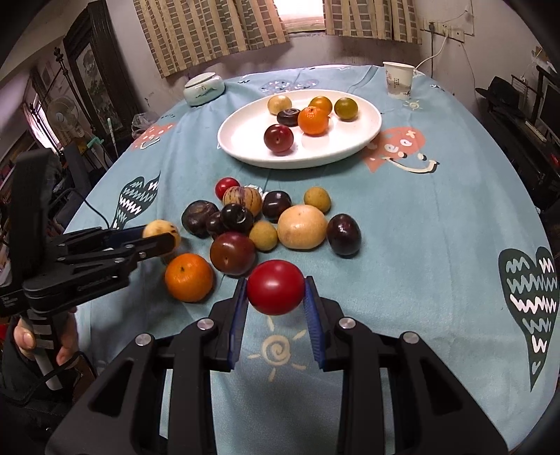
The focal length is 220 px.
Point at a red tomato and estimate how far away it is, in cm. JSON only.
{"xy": [275, 287], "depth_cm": 10.5}
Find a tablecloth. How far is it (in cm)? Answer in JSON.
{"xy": [438, 245], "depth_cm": 16.1}
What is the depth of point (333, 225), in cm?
17.2
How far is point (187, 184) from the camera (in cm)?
30.3
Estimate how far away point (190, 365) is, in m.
0.053
